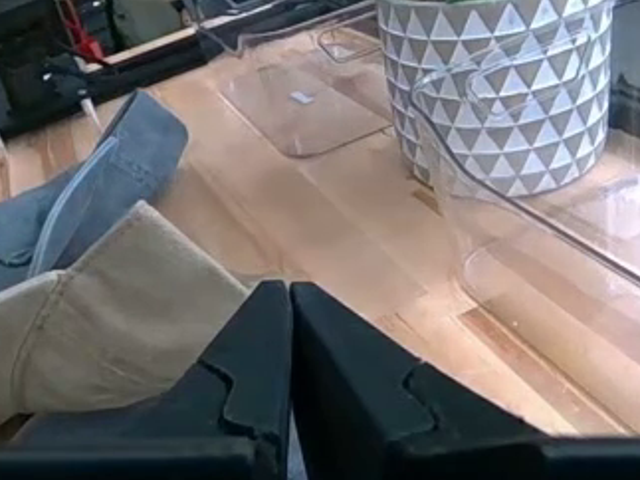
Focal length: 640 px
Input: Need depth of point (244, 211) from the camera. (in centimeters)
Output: Point (244, 211) sits about 45.8 cm away.
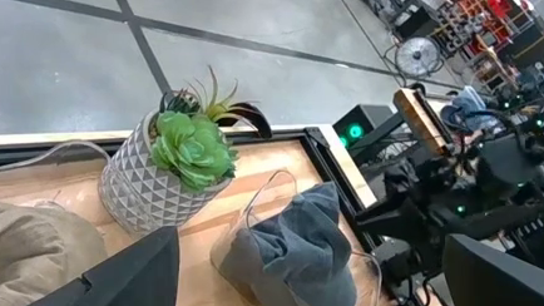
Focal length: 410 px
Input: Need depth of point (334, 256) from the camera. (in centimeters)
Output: Point (334, 256) sits about 60.1 cm away.
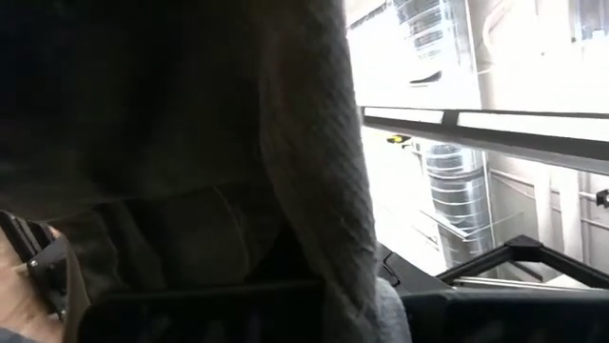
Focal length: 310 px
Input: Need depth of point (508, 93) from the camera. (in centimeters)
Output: Point (508, 93) sits about 198.1 cm away.
